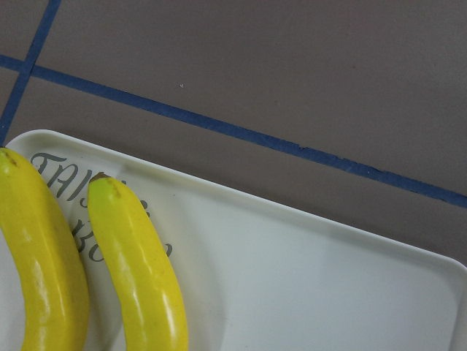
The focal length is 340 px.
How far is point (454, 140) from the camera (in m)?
0.275
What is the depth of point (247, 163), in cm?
27.4
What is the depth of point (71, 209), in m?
0.268
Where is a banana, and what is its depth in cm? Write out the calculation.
Location: (144, 281)
Edge pixels: (109, 271), (165, 255)
Size in pixels = sqrt((165 - 109)^2 + (271 - 255)^2) = 58 px
True size: about 3.9 cm
Distance from the camera = focal length * true size / size in pixels = 340 * 3.9 / 58 = 22.9 cm
